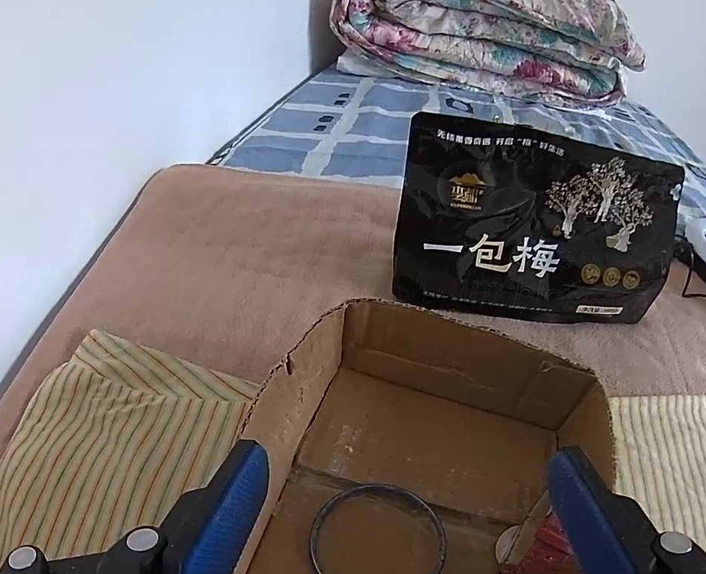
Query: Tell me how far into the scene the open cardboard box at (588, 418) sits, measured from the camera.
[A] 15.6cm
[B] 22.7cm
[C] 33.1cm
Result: [B]
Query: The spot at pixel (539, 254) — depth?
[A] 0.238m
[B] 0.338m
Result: [B]
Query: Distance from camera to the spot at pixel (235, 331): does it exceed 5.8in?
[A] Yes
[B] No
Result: [A]
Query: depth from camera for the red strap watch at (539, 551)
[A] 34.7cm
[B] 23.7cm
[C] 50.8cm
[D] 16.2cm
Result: [D]
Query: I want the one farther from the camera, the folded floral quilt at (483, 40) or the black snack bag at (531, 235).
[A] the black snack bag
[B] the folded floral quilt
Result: [B]
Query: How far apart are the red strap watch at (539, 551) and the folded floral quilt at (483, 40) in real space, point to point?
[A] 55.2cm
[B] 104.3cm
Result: [B]
